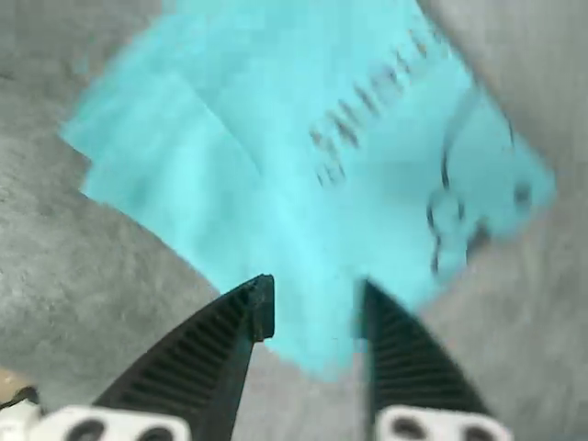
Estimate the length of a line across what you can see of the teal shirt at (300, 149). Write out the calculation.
Physical size ~ 16.1 cm
Edge pixels: (178, 253), (441, 31)
Size in pixels = sqrt((441 - 178)**2 + (253 - 31)**2) = 344 px
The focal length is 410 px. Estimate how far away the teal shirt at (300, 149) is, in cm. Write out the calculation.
Distance from the camera = focal length * physical size / size in pixels = 410 * 16.1 / 344 = 19.2 cm
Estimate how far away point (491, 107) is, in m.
0.189
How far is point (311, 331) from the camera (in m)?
0.226
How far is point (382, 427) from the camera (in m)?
0.073
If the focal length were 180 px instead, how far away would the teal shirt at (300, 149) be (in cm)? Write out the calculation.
Distance from the camera = focal length * physical size / size in pixels = 180 * 16.1 / 344 = 8.4 cm
